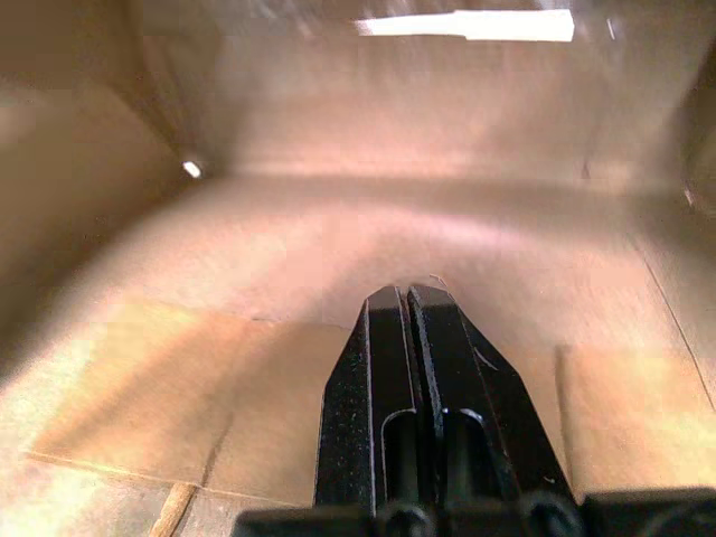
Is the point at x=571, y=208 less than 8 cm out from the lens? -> No
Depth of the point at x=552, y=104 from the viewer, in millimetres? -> Depth: 167 mm.
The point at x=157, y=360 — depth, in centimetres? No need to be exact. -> Approximately 11 cm.
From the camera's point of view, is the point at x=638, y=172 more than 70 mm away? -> Yes
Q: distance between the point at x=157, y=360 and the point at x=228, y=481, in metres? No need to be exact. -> Around 0.04 m, point to point.
